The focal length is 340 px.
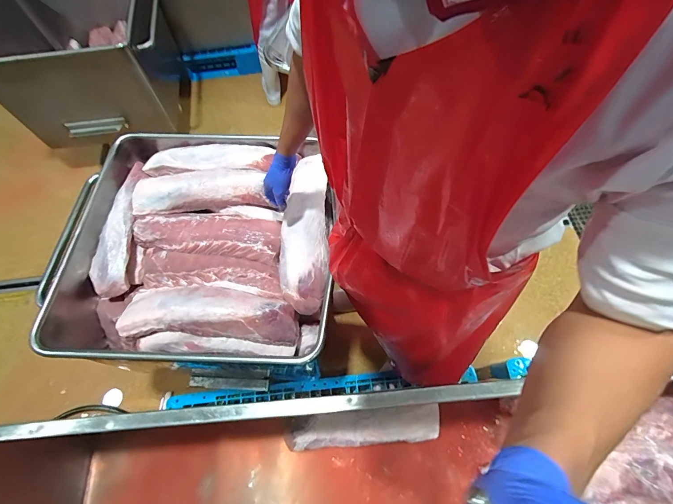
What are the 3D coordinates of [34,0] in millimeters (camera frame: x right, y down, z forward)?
(-1051, -876, 1118)

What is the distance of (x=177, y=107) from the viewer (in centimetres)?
165.5

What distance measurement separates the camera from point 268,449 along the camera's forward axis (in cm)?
108.7

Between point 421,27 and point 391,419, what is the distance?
1.112m

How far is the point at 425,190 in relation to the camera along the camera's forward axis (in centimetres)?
27.8

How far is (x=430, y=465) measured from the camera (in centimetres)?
107.1

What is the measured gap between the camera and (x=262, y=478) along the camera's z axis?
1.057 m

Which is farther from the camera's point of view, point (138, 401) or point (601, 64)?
point (138, 401)

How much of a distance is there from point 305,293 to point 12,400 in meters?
1.355

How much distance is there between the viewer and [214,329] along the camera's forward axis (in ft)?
2.549

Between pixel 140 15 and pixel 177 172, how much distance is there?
754mm

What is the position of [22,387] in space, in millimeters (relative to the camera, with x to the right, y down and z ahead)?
(-1236, 533, 1296)

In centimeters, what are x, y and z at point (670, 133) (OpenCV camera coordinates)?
(17.4, -6.3, 18.4)

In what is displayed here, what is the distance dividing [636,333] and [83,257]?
3.543 feet

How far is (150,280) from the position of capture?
87.1 centimetres

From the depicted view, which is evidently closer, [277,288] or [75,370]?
[277,288]

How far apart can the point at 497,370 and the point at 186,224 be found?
1.210 meters

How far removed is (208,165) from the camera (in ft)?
3.083

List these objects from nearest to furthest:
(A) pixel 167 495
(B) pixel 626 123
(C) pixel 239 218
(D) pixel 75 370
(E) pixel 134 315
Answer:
(B) pixel 626 123, (E) pixel 134 315, (C) pixel 239 218, (A) pixel 167 495, (D) pixel 75 370

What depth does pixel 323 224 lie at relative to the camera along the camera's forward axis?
0.879m

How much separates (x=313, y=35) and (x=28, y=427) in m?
0.892

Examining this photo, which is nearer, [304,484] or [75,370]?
[304,484]

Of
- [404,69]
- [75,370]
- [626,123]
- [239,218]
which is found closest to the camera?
[626,123]
